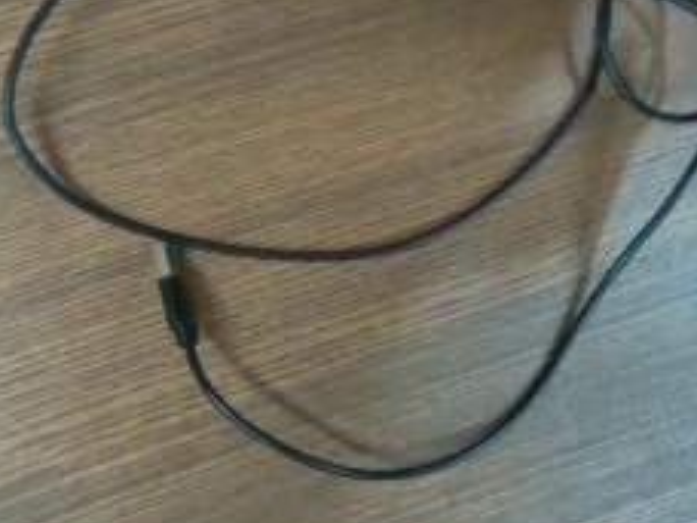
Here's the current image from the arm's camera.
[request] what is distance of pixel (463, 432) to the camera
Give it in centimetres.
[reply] Estimated at 35.9 centimetres.
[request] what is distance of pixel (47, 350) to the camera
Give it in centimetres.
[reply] Estimated at 32.4 centimetres.
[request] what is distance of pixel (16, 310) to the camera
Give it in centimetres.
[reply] Estimated at 32.2 centimetres.
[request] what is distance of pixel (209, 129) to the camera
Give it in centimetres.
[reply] Estimated at 34.2 centimetres.
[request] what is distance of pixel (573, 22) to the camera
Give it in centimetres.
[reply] Estimated at 38.0 centimetres.
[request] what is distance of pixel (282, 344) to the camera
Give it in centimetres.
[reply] Estimated at 34.4 centimetres.
